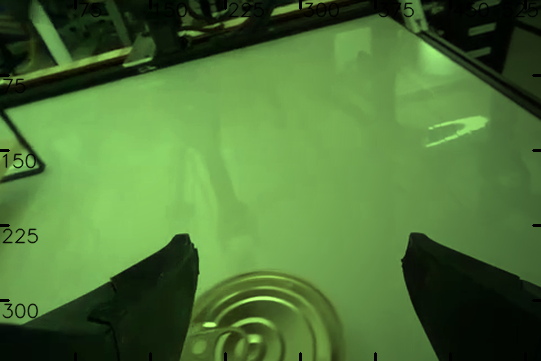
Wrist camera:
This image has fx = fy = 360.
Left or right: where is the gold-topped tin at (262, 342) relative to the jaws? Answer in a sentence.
Compared with the jaws, the gold-topped tin at (262, 342) is off to the left.
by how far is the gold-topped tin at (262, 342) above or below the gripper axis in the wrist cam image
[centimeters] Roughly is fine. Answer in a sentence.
In the tool frame, the up-or-down offset from the tool line to the gold-topped tin at (262, 342) is 7 centimetres down.
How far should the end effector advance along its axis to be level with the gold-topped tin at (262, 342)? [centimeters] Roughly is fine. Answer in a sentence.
Along the gripper's pointing direction, the gold-topped tin at (262, 342) lies ahead of the fingertips by 4 centimetres.
